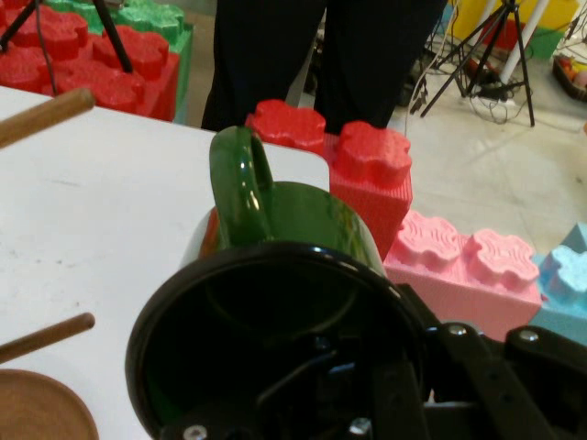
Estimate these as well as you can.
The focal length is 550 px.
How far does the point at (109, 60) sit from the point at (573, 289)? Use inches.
It comes to 37.7 in.

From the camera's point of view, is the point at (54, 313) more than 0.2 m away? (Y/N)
Y

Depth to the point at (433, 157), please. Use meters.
The point at (433, 157) sits about 2.014 m away.

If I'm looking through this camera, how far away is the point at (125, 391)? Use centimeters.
I'd estimate 45.4 cm.

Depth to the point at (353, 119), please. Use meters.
The depth is 1.067 m.

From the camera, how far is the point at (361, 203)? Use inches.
35.8 in from the camera.

